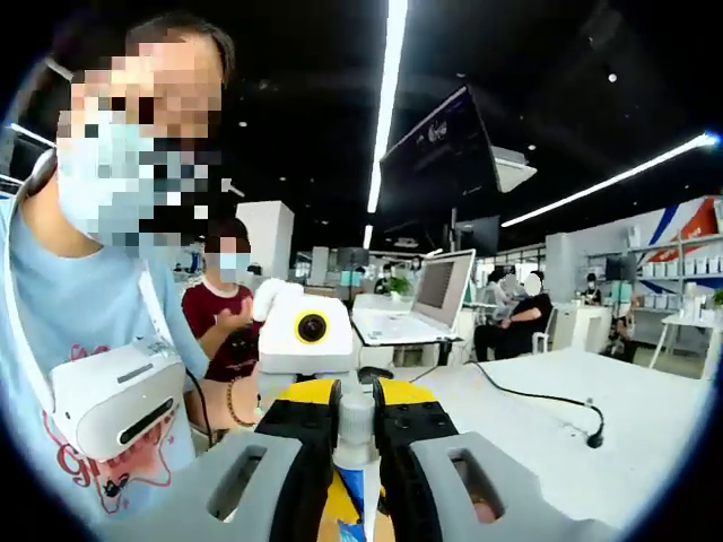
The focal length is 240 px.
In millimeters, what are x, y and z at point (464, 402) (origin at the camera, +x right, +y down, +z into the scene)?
(232, 284, 428)

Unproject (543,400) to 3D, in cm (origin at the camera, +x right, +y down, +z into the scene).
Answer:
(42.7, 29.5, 36.5)

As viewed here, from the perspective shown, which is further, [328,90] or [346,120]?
[346,120]

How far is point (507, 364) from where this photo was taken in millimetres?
643

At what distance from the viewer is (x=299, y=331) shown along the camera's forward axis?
0.149 m

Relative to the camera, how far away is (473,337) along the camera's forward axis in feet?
6.946

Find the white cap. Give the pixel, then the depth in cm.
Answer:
(353, 414), 8.6 cm

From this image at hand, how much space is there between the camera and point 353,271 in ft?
14.032

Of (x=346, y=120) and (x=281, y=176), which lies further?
(x=281, y=176)

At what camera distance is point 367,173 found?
3669 mm

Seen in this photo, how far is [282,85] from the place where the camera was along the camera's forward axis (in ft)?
6.248

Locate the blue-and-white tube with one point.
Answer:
(351, 486)

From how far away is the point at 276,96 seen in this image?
2.065m

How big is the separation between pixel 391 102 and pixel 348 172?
205.5cm

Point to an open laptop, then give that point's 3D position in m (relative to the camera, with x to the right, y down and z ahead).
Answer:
(429,298), at (0.248, 0.092, 0.802)

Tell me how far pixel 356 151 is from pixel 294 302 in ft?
11.299

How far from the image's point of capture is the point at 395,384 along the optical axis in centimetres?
9.9

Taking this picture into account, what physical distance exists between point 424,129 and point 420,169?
15.4 cm

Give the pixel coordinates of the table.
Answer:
[610, 453]

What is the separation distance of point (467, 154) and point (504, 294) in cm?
373.3

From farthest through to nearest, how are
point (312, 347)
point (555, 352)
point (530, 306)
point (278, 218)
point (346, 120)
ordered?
point (278, 218)
point (346, 120)
point (530, 306)
point (555, 352)
point (312, 347)
